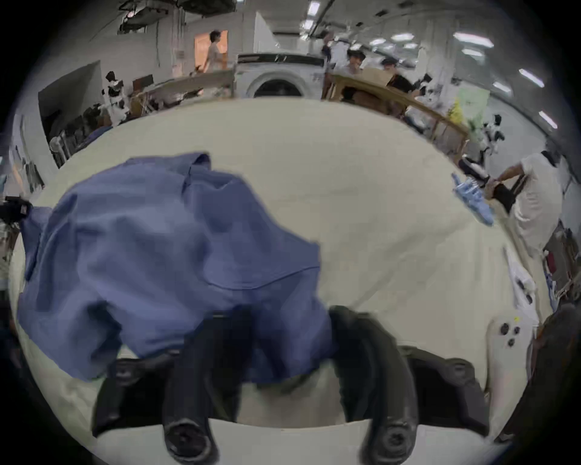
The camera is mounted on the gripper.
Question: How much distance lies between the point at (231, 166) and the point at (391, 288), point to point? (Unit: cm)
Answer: 22

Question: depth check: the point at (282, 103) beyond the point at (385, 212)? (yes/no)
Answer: Yes

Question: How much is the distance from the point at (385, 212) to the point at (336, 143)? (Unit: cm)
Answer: 18

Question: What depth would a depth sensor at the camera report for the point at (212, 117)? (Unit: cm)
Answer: 38

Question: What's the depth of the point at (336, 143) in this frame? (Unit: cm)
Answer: 29

